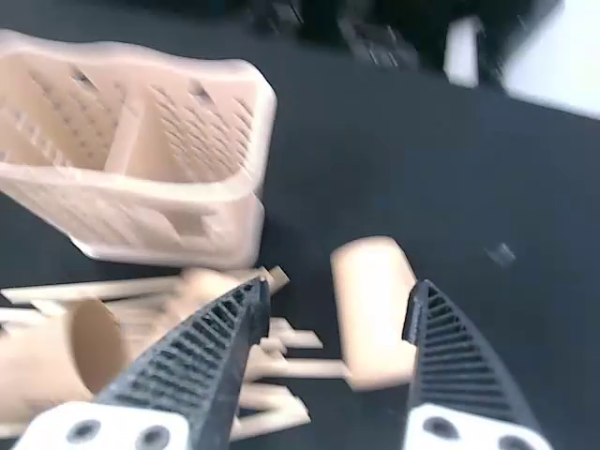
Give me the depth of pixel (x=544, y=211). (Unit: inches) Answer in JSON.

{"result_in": 14.5}

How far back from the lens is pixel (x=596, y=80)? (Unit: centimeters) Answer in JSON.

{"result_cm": 66.8}

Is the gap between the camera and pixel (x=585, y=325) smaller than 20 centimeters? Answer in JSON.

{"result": false}

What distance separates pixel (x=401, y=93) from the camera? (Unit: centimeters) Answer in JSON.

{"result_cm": 39.2}

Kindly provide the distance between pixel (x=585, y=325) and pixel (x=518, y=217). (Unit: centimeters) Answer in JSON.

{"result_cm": 10.0}

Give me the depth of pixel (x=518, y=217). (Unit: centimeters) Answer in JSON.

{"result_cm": 36.5}

